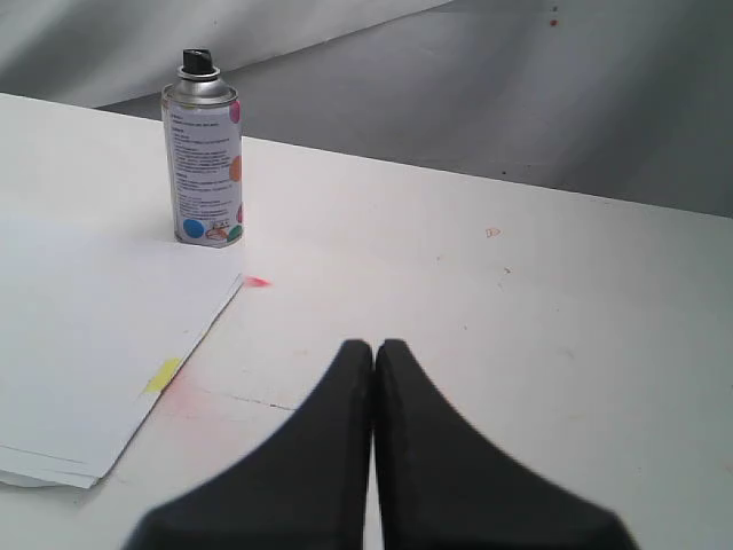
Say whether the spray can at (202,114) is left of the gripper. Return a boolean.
True
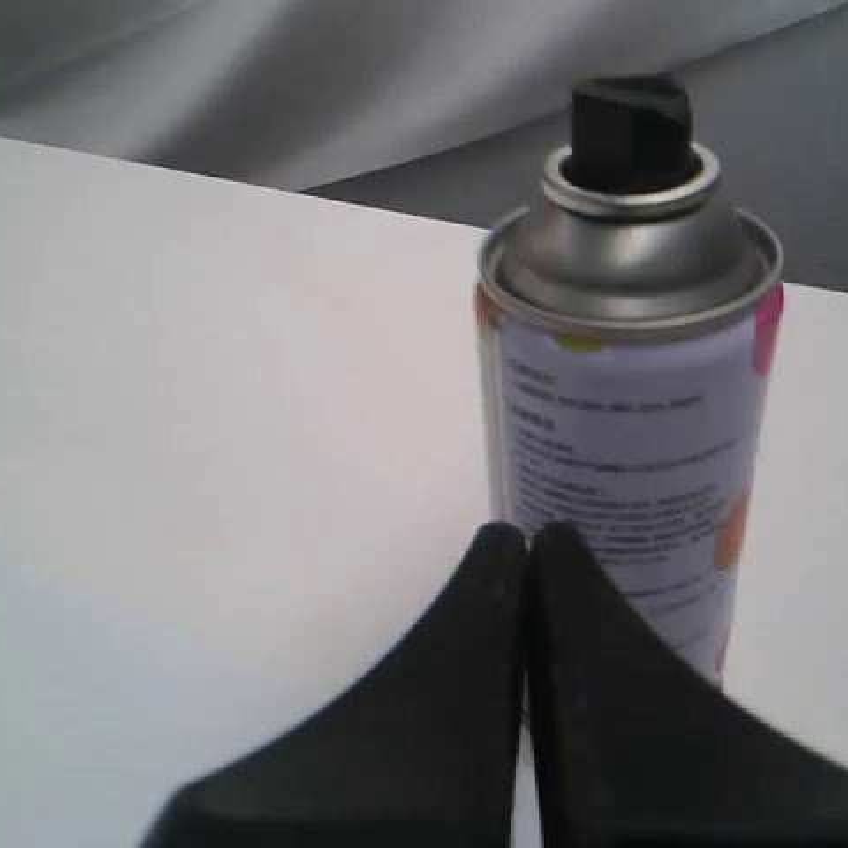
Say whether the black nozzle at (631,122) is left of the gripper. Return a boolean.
False
